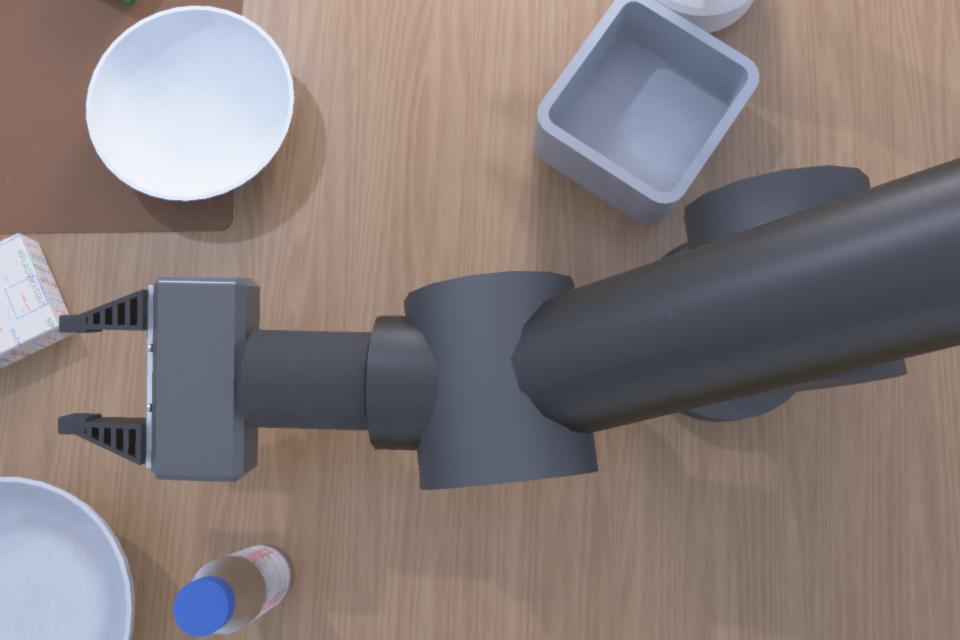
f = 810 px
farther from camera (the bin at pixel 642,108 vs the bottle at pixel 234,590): The bin.
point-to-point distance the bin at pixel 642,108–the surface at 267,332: 34.3 cm.
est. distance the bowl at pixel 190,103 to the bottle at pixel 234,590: 37.2 cm.
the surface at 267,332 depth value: 46.1 cm.
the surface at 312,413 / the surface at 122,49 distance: 34.9 cm.
